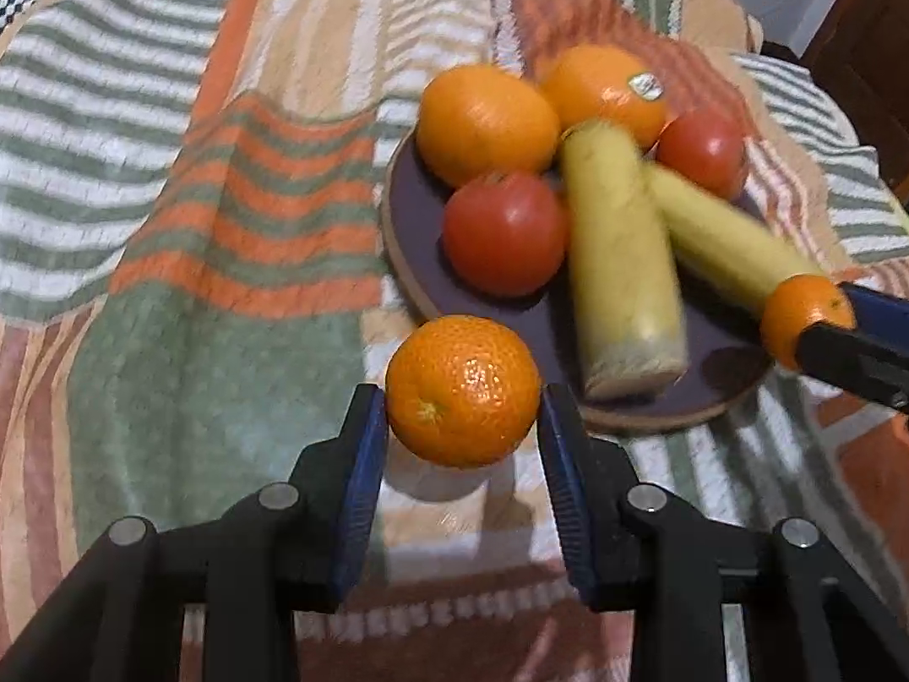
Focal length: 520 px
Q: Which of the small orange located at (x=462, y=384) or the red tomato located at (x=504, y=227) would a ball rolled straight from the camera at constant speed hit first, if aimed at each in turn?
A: The small orange
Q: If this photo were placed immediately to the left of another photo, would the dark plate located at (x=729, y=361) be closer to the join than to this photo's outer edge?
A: Yes
